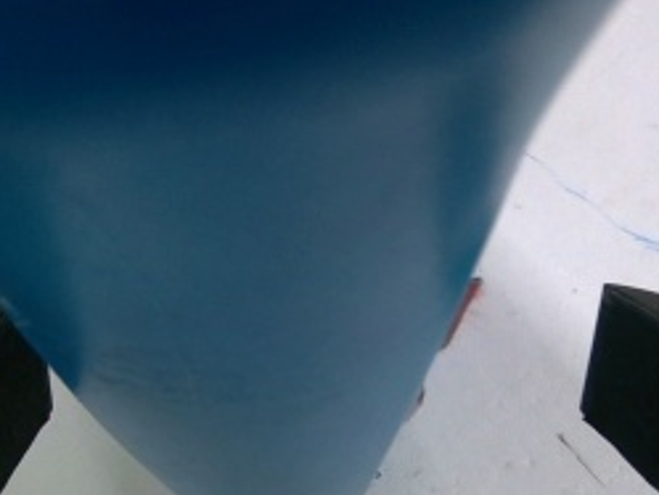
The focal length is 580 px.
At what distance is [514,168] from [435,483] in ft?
0.32

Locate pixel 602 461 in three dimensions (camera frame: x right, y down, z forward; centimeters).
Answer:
(7.0, 5.6, 15.6)

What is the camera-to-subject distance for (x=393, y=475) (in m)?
0.15

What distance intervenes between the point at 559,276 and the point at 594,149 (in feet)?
0.17

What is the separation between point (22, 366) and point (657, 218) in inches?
7.45

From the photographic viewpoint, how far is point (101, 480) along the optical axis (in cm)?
14.7

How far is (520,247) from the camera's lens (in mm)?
188

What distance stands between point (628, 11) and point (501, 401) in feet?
0.56

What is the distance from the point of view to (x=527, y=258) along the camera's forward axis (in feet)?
0.61

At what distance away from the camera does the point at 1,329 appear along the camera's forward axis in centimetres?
7.5

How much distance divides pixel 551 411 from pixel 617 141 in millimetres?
101

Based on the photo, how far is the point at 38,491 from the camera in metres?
0.14

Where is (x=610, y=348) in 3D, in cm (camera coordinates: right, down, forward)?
(4.3, 1.6, 9.4)

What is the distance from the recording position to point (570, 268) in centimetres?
18.5

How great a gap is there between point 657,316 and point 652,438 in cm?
1.7

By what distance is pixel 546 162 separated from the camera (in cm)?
20.4

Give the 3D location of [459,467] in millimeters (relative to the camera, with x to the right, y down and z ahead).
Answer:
(34, 58, 154)

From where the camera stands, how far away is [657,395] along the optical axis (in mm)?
85
